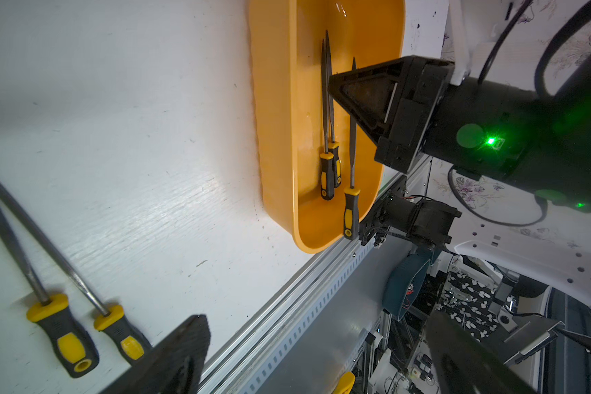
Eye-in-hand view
**Wrist camera view: which way, up or down, to aim the gripper at the black-and-yellow handle at (74, 347)? Answer in JSON.**
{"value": "down"}

**how much do i slide the jaws over and up or down so they're lined up on the yellow tray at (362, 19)
In millimeters, please. Answer in JSON. Count right and up as positive.**
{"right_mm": 48, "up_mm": 136}

**Depth reading at the yellow tray in millimeters? Answer in JSON.**
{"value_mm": 252}

**How far left/right must the TCP travel to sit in line with the black-and-yellow handle at (74, 347) in millimeters? Answer in JSON. Positive means right.**
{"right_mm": -161}

